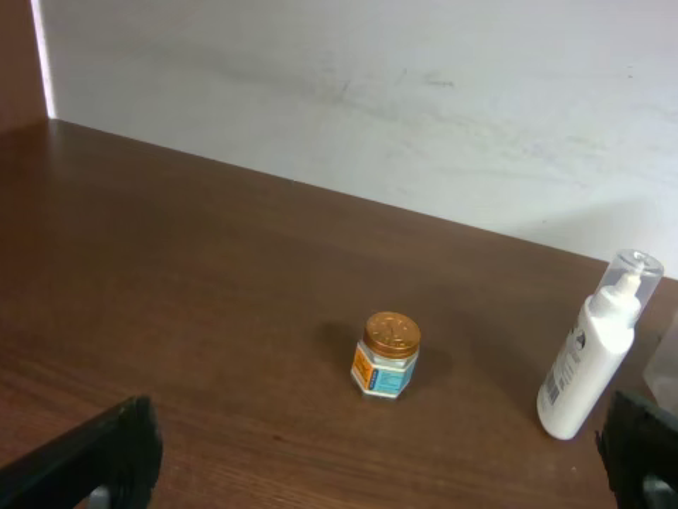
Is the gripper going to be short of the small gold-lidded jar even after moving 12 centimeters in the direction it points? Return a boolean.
true
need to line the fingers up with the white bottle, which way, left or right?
right
